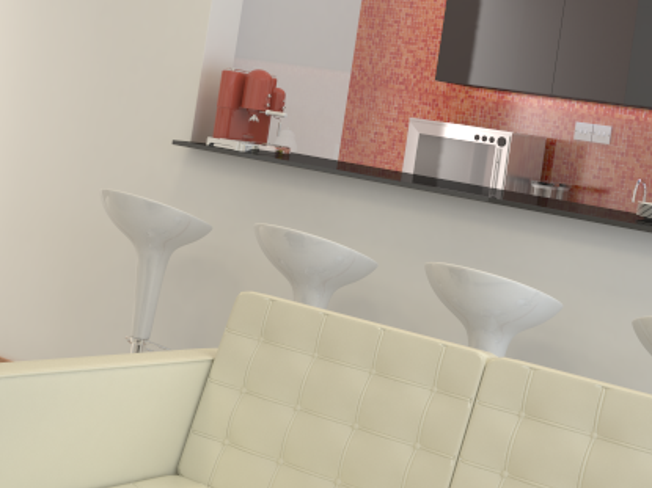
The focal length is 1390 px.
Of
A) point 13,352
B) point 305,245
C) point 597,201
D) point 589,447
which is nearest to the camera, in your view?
point 589,447

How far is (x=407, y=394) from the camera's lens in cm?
337

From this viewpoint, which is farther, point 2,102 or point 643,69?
point 643,69

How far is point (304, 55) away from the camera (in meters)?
6.54

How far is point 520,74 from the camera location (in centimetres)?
799

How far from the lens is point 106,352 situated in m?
6.07

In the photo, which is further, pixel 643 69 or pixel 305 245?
pixel 643 69

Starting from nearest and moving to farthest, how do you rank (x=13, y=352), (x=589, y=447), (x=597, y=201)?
(x=589, y=447) → (x=13, y=352) → (x=597, y=201)

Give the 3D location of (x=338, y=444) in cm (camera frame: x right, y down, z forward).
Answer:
(3, 48, 344)

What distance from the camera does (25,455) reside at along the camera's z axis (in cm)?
328

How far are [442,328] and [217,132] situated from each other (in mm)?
1279

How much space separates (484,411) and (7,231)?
375cm

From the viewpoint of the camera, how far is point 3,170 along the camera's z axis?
6.51 meters

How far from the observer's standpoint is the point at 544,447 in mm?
3131

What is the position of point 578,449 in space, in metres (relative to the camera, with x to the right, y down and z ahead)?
(0.55, 0.44, 3.09)

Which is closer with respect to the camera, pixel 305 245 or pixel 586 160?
pixel 305 245

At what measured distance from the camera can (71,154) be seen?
6.24 metres

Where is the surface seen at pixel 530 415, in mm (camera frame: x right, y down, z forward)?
(459, 380, 3185)

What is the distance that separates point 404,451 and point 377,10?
19.9 feet

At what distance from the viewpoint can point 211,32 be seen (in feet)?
18.9

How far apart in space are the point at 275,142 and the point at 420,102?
8.27 feet

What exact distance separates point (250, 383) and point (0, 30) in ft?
11.4

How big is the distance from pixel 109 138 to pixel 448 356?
10.2 feet
